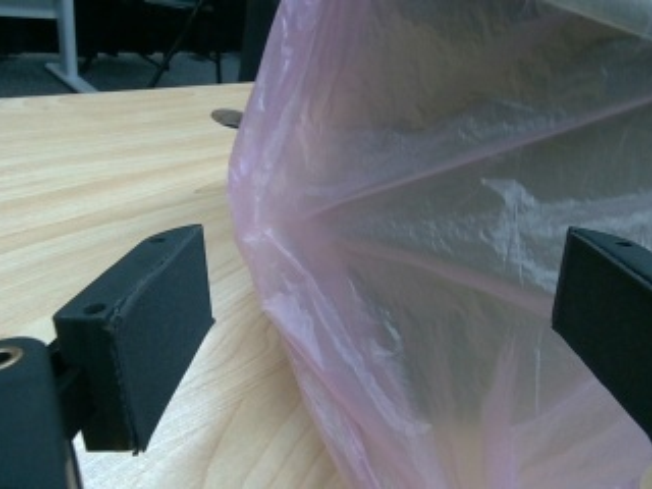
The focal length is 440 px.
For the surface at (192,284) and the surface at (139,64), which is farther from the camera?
the surface at (139,64)
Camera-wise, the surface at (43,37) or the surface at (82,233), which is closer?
the surface at (82,233)
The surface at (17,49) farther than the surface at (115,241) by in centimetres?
160.5 cm
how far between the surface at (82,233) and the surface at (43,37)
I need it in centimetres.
215.0 cm
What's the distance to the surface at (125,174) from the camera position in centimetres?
33.4 cm
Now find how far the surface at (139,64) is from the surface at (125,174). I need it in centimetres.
224.5 cm
